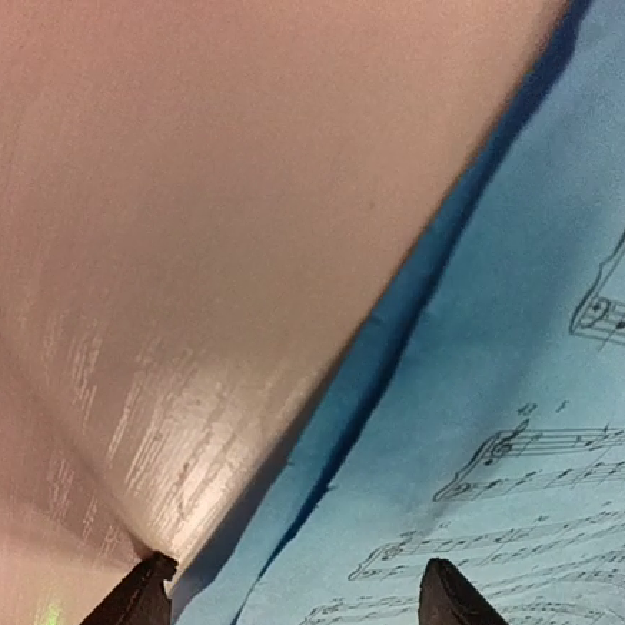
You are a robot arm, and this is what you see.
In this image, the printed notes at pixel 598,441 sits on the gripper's right.
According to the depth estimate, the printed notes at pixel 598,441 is 4 inches from the camera.
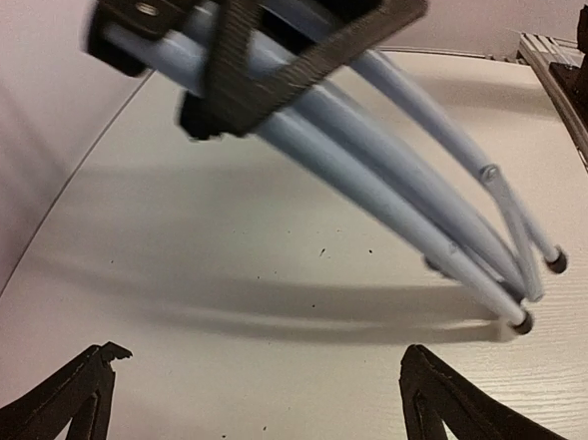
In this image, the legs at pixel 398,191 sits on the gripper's right.
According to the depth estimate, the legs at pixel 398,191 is 5 inches from the camera.
